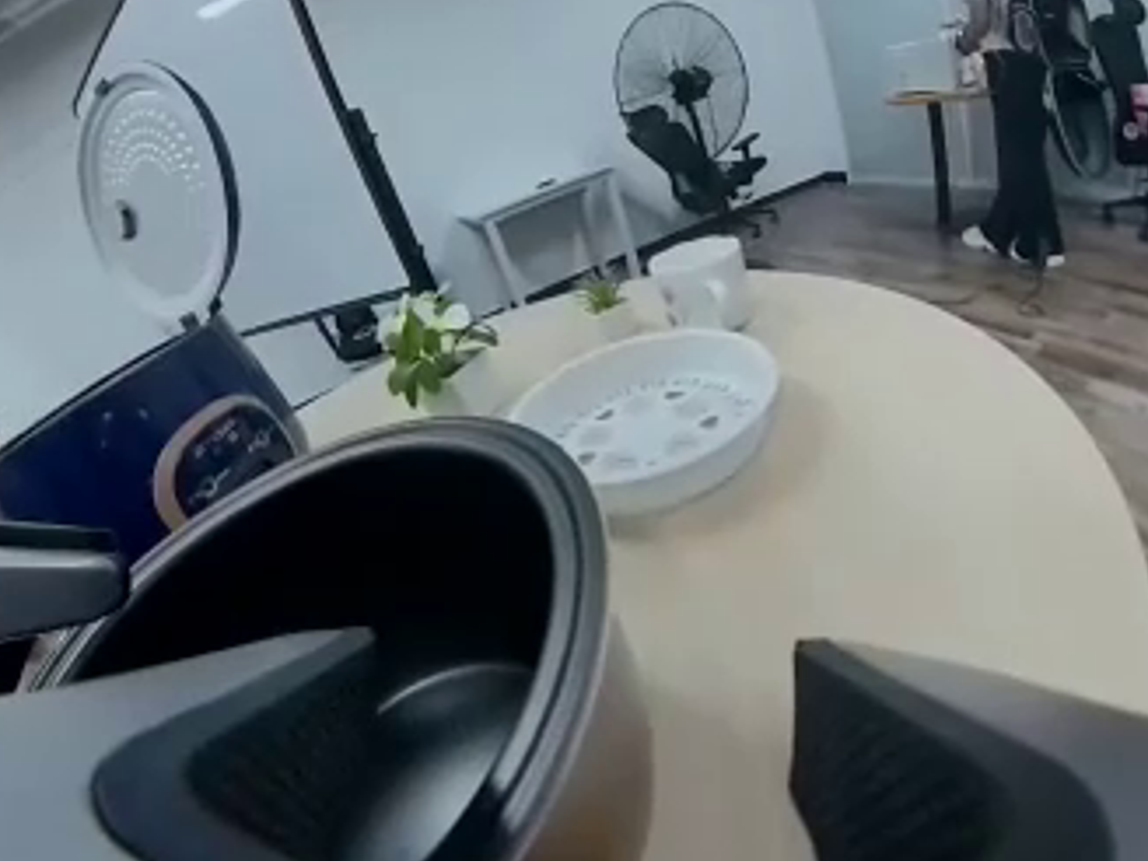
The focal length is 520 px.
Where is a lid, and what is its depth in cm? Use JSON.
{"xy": [155, 159], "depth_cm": 40.4}
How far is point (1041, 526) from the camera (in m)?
0.226
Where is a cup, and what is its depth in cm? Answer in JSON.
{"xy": [698, 278], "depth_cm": 50.4}
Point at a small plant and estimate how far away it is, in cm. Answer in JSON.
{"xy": [428, 334], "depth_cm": 48.0}
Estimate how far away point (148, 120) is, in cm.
38.7
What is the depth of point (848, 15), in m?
3.150
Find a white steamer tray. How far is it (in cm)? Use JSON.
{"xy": [659, 421], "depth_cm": 42.8}
